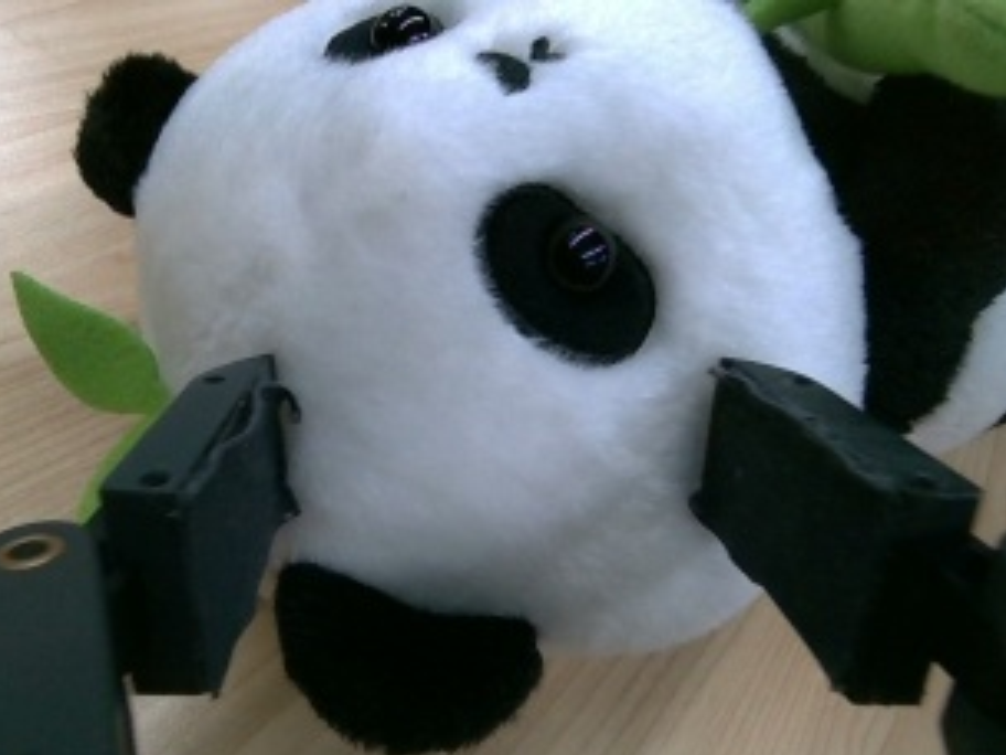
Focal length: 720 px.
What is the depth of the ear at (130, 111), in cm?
13.7
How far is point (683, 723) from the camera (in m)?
0.16
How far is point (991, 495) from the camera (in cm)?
23.4
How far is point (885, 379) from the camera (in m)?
0.13
